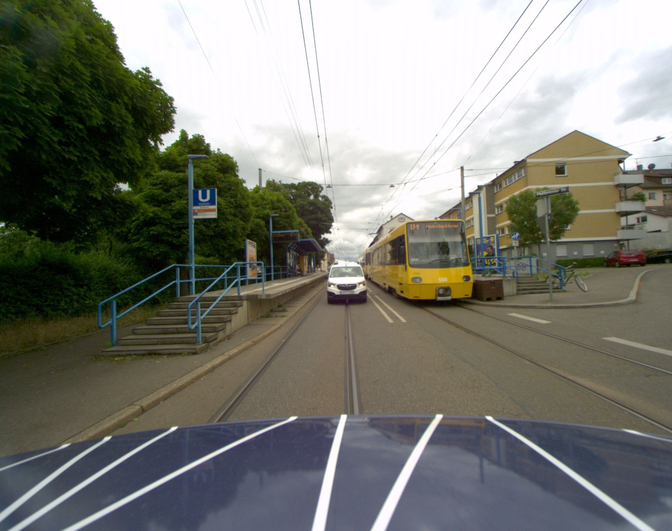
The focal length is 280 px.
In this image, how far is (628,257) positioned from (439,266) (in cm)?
2373

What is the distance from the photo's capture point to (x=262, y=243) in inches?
780

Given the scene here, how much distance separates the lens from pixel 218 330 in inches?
251

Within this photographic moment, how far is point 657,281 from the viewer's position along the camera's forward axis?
13.0 metres

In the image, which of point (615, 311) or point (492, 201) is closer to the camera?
point (615, 311)

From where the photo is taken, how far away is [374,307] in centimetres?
1152

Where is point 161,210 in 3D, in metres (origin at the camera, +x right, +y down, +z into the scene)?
(-6.15, -1.94, 10.25)

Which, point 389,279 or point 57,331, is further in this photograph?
point 389,279

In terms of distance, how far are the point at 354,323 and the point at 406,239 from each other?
4.25 metres

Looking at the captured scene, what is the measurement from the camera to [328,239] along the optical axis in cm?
4981

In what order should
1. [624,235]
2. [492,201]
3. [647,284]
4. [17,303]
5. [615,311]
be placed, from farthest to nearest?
[492,201] → [624,235] → [647,284] → [615,311] → [17,303]

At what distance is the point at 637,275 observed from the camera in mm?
15770

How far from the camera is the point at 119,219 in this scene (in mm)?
7344

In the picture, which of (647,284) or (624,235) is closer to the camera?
(647,284)

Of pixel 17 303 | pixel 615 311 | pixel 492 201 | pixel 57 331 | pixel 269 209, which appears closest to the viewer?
pixel 17 303

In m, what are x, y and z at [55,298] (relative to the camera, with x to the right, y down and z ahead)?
(-7.38, 0.87, 7.65)

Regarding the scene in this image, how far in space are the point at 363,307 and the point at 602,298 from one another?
338 inches

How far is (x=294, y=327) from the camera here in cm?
838

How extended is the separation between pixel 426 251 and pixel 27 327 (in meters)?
15.4

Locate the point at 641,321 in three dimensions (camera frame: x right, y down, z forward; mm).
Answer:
(7638, 1395, 6777)

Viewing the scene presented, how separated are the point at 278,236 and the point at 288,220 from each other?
2324mm

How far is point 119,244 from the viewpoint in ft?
38.9

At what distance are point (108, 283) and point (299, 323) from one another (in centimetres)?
626
